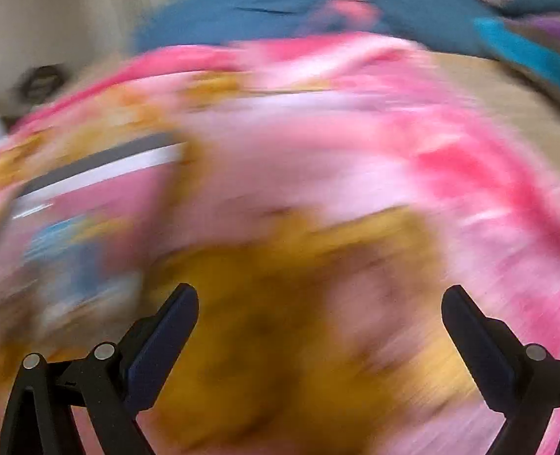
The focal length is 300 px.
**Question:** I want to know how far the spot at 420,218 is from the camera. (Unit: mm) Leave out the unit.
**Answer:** 201

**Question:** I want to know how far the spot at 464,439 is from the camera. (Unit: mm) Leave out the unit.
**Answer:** 102

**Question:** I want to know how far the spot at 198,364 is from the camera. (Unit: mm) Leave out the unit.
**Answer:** 164

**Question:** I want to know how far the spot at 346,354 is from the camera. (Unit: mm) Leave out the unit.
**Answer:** 149

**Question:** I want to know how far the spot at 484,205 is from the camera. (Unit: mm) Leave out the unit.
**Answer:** 194

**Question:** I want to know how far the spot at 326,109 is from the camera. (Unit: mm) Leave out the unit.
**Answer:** 297

